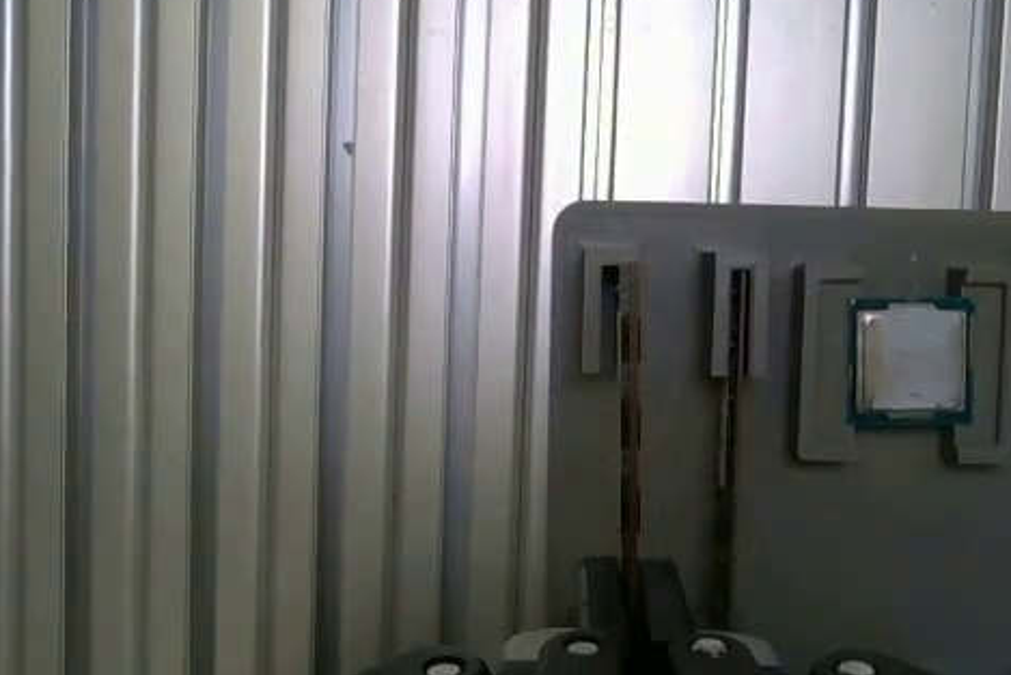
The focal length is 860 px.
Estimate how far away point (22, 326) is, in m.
0.261
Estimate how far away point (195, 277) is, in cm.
26.1
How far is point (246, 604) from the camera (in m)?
0.266
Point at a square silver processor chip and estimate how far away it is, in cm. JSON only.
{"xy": [912, 376], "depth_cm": 24.5}
